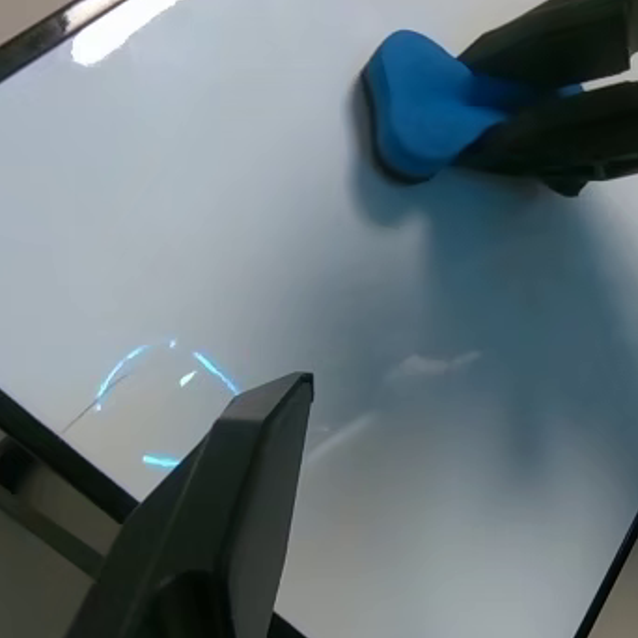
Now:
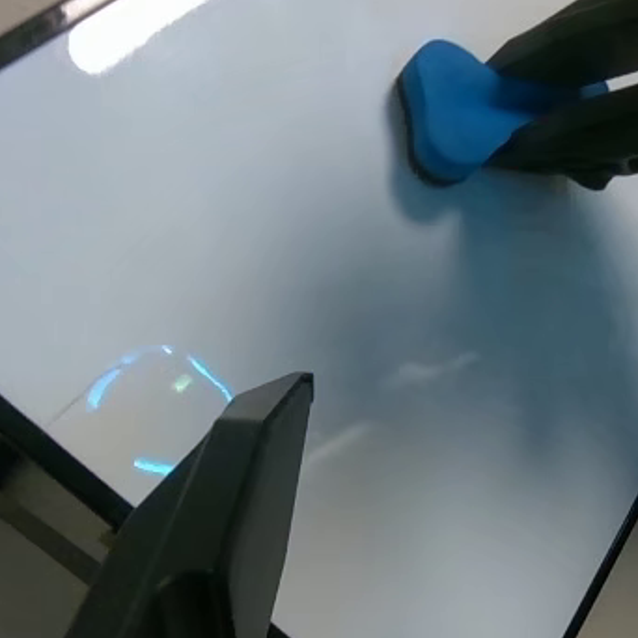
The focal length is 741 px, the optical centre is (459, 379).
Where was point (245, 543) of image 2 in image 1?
on the gripper
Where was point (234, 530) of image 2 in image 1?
on the gripper
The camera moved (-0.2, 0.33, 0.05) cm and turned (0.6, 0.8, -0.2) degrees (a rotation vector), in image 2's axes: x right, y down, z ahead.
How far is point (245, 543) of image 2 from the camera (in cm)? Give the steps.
In image 1: it moves with the camera, so can't triangulate
Depth ≈ 8.5 cm
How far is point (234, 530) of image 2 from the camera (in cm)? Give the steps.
In image 1: it moves with the camera, so can't triangulate
Depth ≈ 8.2 cm
